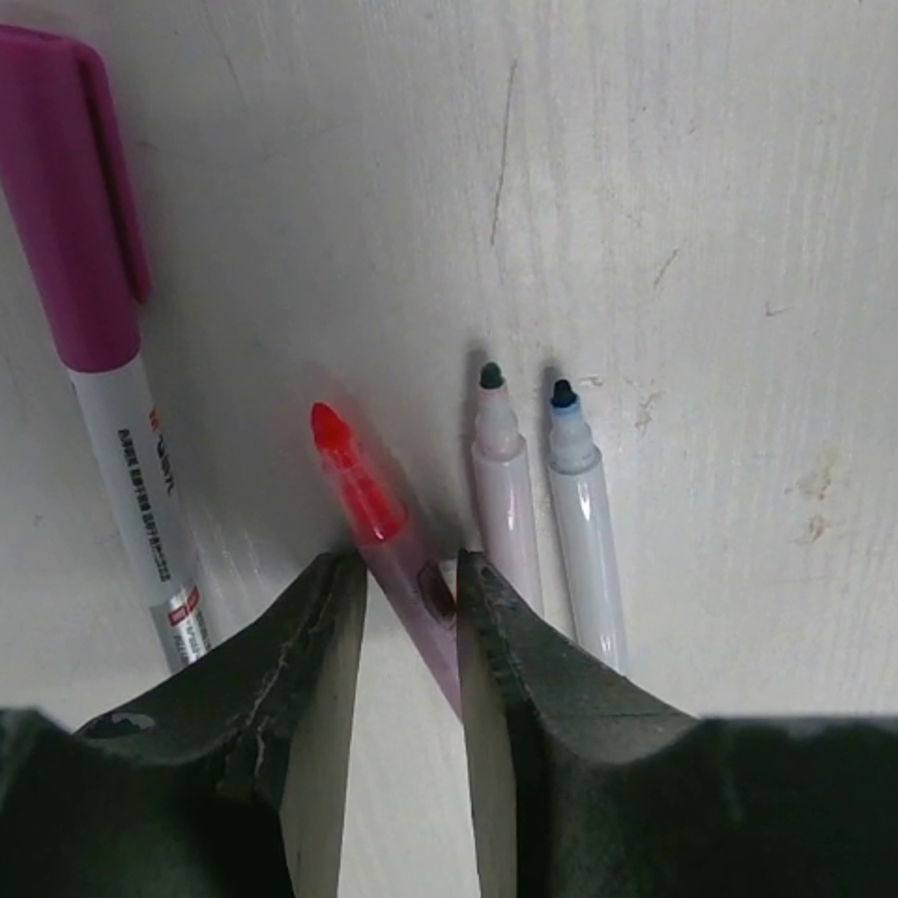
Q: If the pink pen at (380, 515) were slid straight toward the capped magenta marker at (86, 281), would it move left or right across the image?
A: left
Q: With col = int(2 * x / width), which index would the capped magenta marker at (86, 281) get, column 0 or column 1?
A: column 0
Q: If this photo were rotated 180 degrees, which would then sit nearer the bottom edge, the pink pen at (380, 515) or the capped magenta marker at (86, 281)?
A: the capped magenta marker
